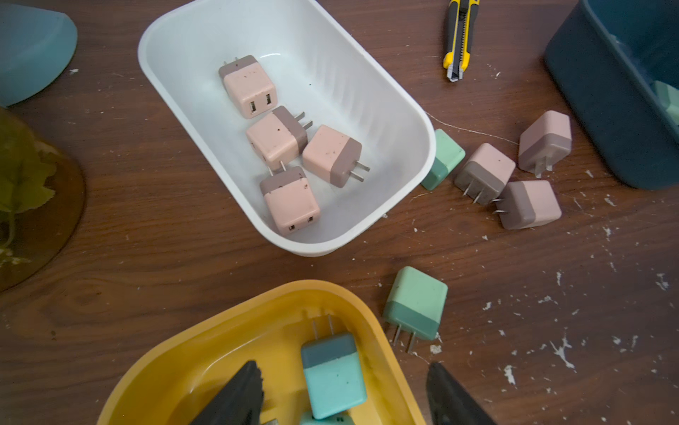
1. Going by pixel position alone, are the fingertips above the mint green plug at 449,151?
No.
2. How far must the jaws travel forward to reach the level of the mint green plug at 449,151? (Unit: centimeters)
Looking down the gripper's axis, the fingertips are behind the mint green plug at 449,151 by 18.5 centimeters.
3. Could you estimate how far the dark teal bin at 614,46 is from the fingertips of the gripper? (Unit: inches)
Right now, the dark teal bin at 614,46 is 15.6 inches from the gripper tips.
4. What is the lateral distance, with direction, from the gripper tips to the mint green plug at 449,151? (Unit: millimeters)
In the left-right direction, the mint green plug at 449,151 is displaced from the claw by 110 millimeters right.
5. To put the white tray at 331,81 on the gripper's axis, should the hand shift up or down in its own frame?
To aim directly at the white tray at 331,81, the end effector must shift, in its own frame, up.
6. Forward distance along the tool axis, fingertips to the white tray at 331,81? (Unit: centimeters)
For the fingertips to be even with the white tray at 331,81, the arm must advance 24.2 centimeters.
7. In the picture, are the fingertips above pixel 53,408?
Yes.
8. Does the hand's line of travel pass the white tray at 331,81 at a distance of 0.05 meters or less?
no
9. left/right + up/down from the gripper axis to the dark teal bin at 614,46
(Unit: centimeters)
Aligning the claw with the dark teal bin at 614,46 in gripper coordinates takes 28.5 centimeters right and 13.7 centimeters up.
